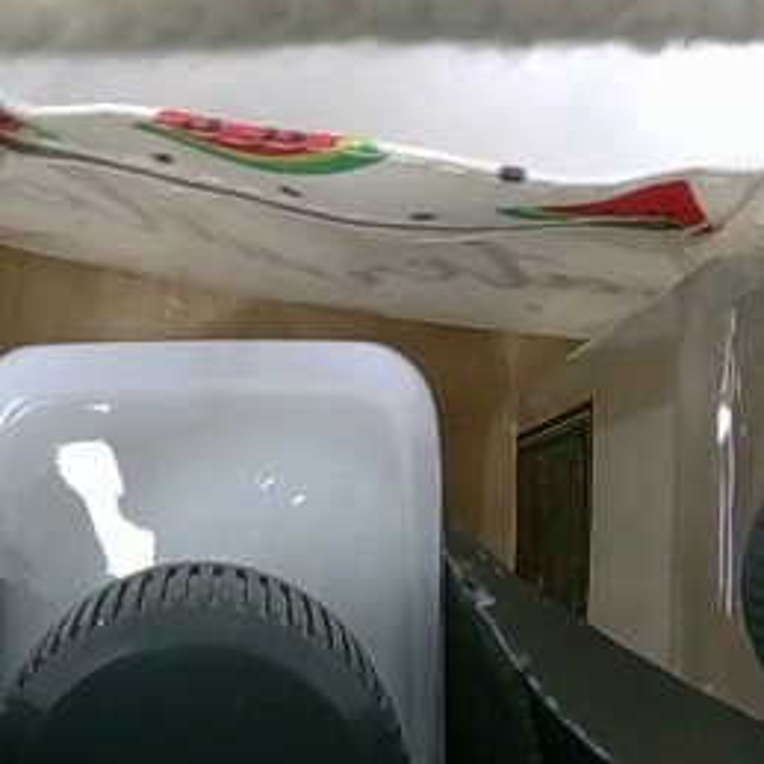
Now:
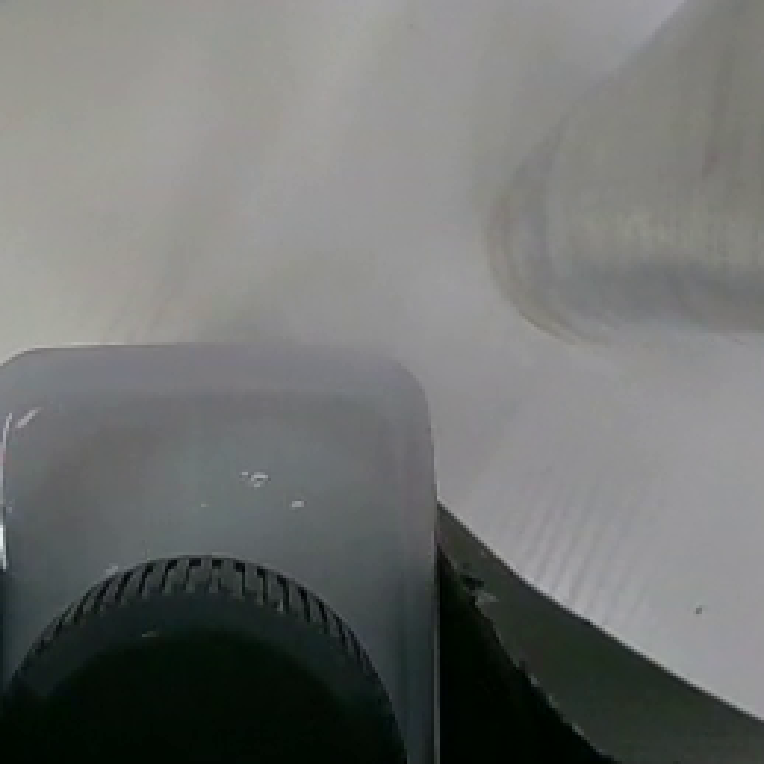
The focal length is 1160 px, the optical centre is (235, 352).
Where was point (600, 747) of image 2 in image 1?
on the gripper
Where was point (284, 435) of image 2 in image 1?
moved
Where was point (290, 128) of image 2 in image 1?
out of view
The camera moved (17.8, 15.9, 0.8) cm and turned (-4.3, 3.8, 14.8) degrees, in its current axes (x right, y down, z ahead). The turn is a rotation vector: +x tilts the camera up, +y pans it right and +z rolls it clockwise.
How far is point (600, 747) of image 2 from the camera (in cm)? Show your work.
In image 1: it moves with the camera, so can't triangulate
Depth by eye ≈ 7.2 cm
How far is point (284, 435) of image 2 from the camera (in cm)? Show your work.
In image 1: it moved, so can't triangulate
Depth by eye ≈ 11.5 cm
